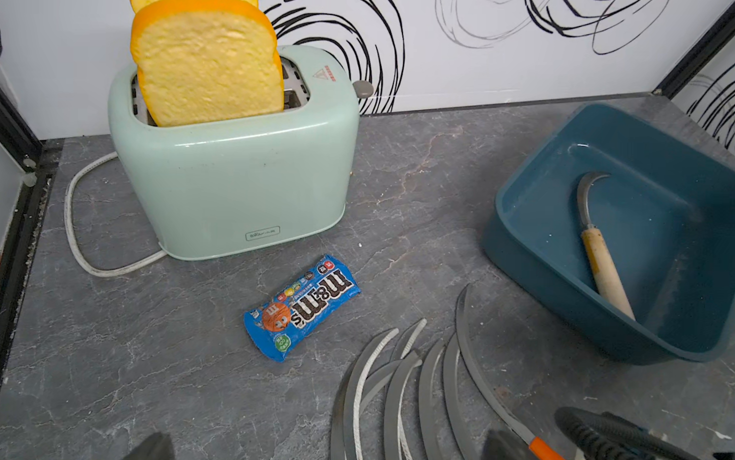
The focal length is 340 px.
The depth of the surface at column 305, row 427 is 29.8 cm.
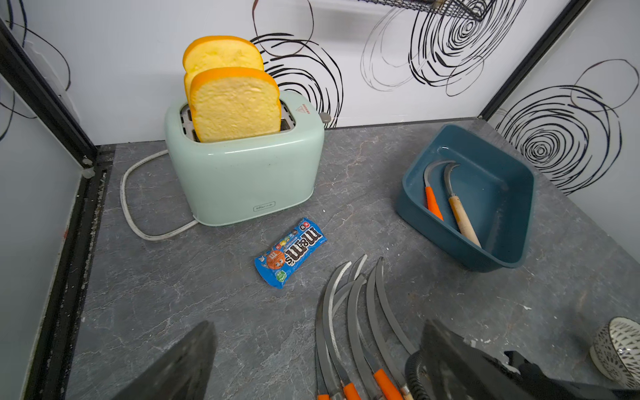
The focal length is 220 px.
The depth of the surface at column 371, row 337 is 34.2 cm.
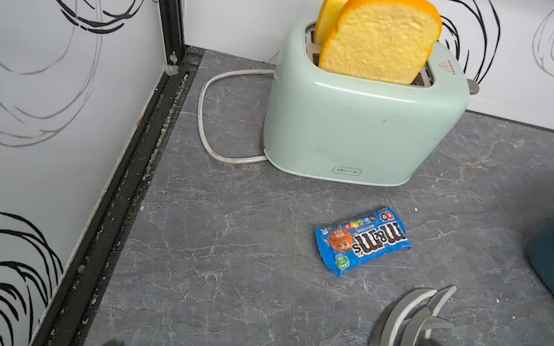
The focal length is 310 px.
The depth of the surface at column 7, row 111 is 25.6 cm.
